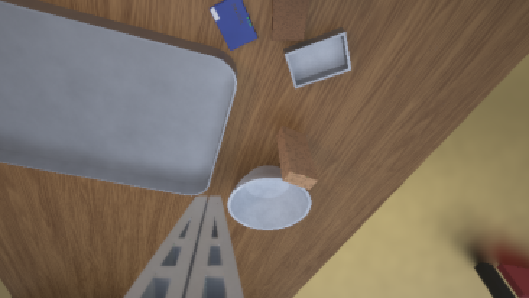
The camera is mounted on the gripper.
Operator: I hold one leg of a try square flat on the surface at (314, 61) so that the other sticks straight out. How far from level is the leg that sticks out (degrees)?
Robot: around 90°
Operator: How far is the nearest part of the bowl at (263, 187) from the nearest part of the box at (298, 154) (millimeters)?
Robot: around 30 mm
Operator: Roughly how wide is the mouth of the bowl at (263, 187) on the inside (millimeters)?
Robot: around 124 mm
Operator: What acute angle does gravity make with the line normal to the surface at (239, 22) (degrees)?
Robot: around 0°
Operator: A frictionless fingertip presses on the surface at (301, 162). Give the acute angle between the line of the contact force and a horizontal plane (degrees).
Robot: around 0°
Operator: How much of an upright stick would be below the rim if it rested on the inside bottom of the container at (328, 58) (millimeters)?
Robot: around 14 mm
